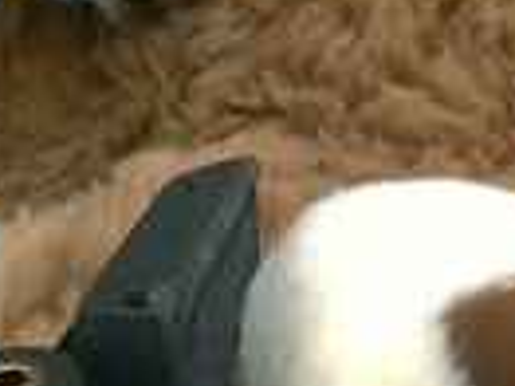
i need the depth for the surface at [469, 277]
3.3 in.
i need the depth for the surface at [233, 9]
5.7 in.
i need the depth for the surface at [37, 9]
6.0 in.
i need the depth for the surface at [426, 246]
3.4 in.
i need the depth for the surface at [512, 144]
5.0 in.
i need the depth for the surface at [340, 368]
3.2 in.
